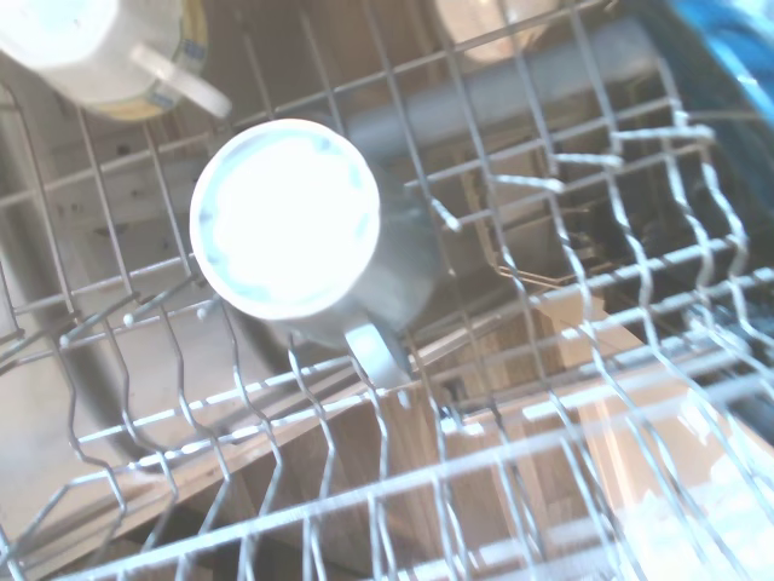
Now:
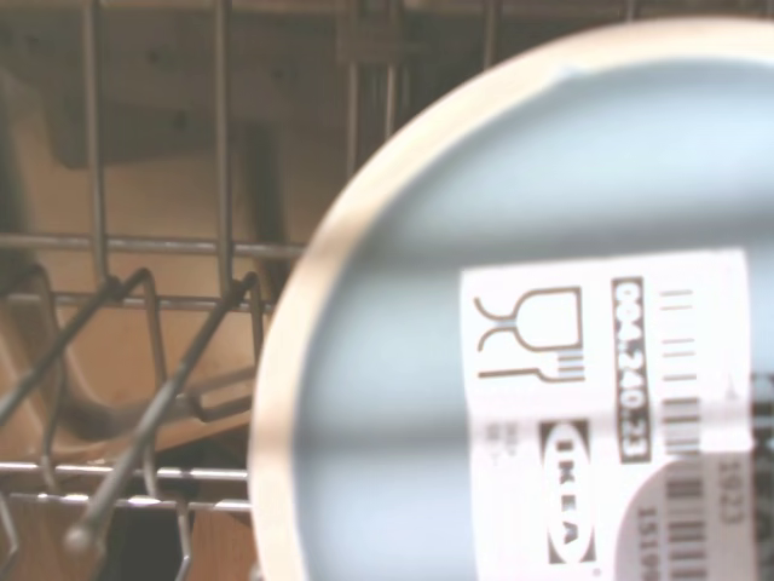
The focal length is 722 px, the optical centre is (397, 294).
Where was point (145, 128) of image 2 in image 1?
[138, 232]
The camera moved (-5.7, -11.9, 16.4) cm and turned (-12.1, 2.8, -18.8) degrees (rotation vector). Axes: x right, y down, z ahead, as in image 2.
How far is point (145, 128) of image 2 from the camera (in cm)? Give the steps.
Same point in image 1: (138, 232)
Lens distortion: small
Without the rotation = (138, 232) rotated by (12.1, -2.8, 18.8) degrees = (145, -21)
Disparity in y = -21 - 128 = -149 px
Pixels from centre = -21 - 294 = -315 px
Depth = (focal length * move down - pixels from centre * move ahead) / disparity = (722 * (-11.9) - (-315) * 16.4) / (-149) = (-8591.8 - (-5166)) / (-149) = -3425.8 / (-149) = 23.0 cm
